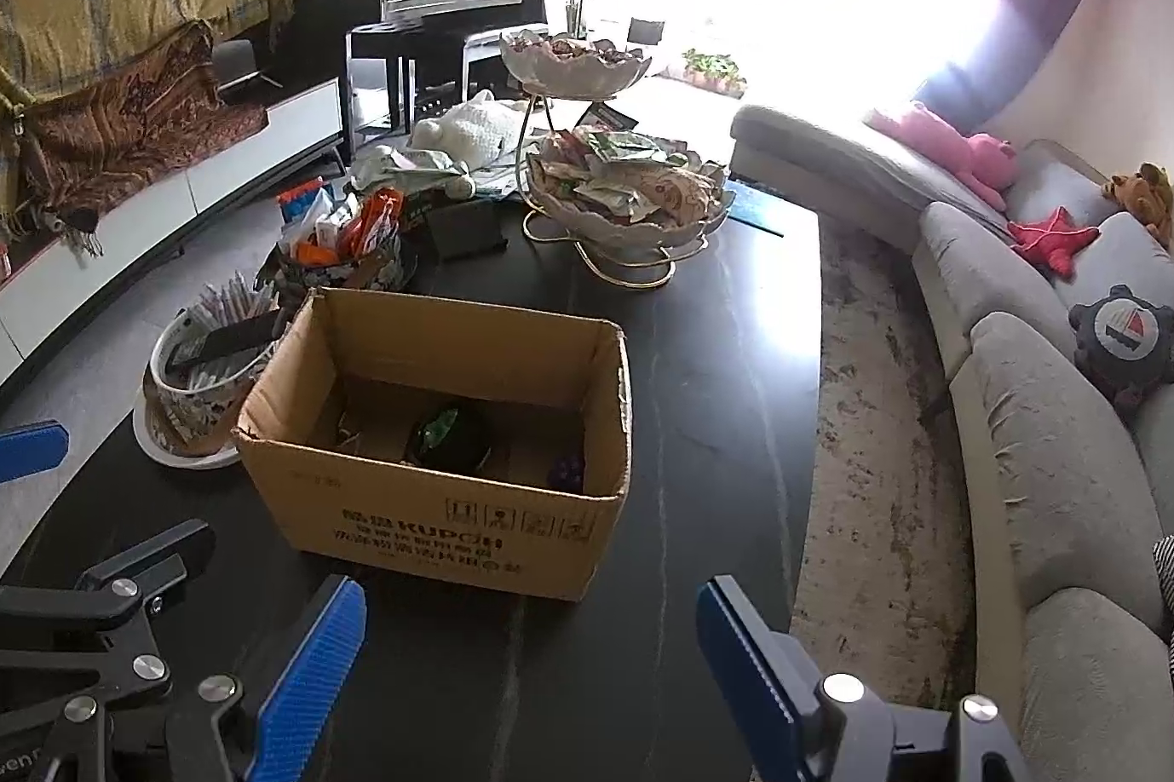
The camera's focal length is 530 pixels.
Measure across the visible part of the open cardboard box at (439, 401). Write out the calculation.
Real size ~ 20.3 cm
Edge pixels: (414, 575), (455, 300)
Size in pixels = sqrt((455 - 414)**2 + (575 - 300)**2) = 278 px
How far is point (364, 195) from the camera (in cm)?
60.5
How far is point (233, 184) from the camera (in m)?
1.258
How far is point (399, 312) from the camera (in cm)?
37.0
